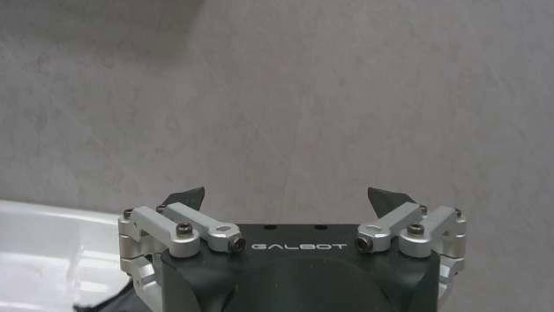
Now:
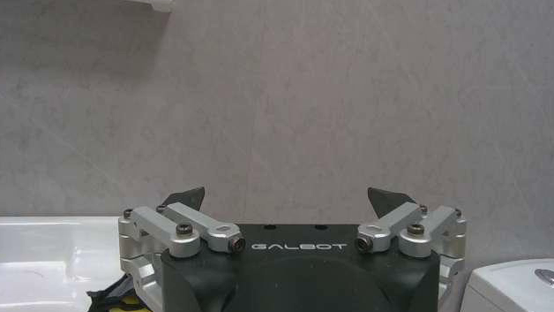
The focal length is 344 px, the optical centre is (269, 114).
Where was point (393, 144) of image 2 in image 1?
[468, 167]
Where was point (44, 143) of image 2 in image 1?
[61, 125]
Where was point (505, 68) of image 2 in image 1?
out of view
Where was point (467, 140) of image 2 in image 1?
out of view
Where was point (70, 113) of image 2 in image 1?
[90, 94]
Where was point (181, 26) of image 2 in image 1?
[220, 4]
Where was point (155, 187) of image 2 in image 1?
[177, 189]
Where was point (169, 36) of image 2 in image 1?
[206, 14]
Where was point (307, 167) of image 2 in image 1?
[357, 184]
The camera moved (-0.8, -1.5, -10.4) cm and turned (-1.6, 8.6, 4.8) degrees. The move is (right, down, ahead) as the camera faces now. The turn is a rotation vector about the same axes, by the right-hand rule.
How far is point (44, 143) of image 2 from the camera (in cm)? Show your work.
In image 1: (61, 125)
Lens distortion: small
With the camera's turn undone = (61, 125) rotated by (1.6, -8.6, -4.8) degrees = (-15, 138)
Shift in x = -15 - 44 = -59 px
Pixels from centre = -15 - 269 = -284 px
Depth = (focal length * move right - pixels from centre * move ahead) / shift = (344 * (-0.8) - (-284) * (-10.4)) / (-59) = (-275.2 - 2953.6) / (-59) = -3228.8 / (-59) = 54.7 cm
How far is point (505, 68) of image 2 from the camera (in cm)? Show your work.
In image 1: out of view, so can't triangulate
Depth: about 77.0 cm
